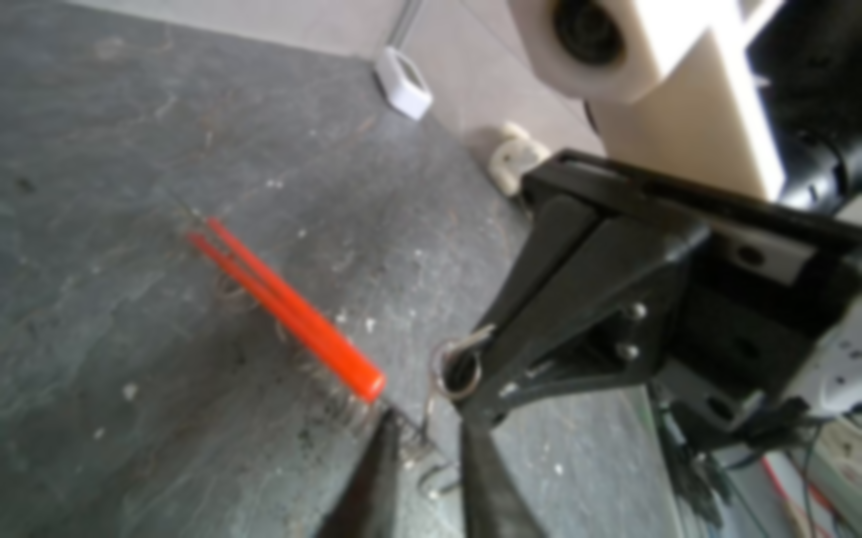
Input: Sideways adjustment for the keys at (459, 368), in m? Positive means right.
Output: +0.011
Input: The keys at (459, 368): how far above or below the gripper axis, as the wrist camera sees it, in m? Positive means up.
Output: +0.012
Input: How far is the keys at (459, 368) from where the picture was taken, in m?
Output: 0.099
